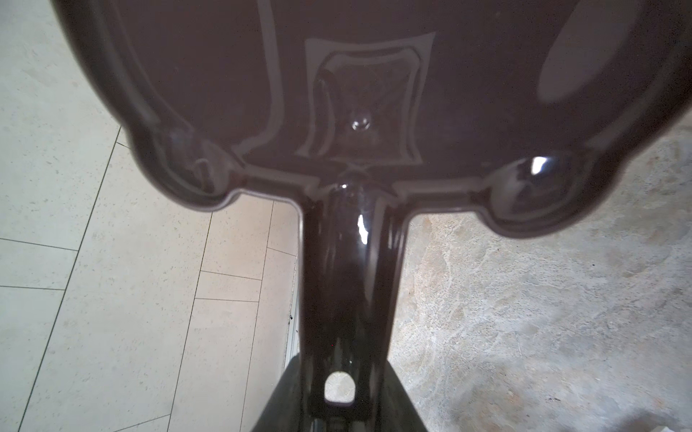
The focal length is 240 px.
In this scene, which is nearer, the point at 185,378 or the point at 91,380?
the point at 91,380

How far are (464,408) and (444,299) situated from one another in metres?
0.12

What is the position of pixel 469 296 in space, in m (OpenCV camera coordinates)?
(0.181, 0.084, 0.325)

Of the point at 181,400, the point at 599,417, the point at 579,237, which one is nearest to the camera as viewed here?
the point at 599,417

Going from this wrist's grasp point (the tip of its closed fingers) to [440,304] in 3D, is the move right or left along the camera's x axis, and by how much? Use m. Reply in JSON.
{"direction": "right", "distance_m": 0.149}

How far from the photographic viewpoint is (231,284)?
1.315 feet

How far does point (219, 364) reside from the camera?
374 millimetres

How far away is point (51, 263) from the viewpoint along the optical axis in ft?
0.77

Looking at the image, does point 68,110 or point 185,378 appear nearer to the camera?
point 68,110

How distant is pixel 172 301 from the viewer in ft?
1.06

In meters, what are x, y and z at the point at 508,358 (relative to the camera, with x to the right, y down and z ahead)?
(0.208, 0.144, 0.289)

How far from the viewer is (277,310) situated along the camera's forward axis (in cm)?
48.1

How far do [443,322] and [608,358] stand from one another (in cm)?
15.9

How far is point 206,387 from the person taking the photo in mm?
354

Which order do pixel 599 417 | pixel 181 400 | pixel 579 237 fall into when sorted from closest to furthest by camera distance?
1. pixel 599 417
2. pixel 579 237
3. pixel 181 400

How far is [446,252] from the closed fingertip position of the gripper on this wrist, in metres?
0.31

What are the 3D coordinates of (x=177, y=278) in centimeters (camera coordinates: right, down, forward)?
(-21.6, 6.1, 33.0)

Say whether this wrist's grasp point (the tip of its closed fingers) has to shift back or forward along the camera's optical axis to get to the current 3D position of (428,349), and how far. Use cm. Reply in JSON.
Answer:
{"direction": "forward", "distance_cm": 23.8}

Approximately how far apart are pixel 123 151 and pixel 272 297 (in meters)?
0.31

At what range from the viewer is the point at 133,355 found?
284mm

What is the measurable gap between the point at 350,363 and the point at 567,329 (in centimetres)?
33.7

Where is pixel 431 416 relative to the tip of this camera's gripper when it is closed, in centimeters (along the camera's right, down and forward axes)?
(12.6, 17.4, 21.7)

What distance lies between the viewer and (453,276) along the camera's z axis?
340 mm

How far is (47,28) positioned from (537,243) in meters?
0.58

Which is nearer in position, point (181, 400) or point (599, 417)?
point (599, 417)

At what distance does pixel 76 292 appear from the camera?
0.25m

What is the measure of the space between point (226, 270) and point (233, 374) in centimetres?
15.9
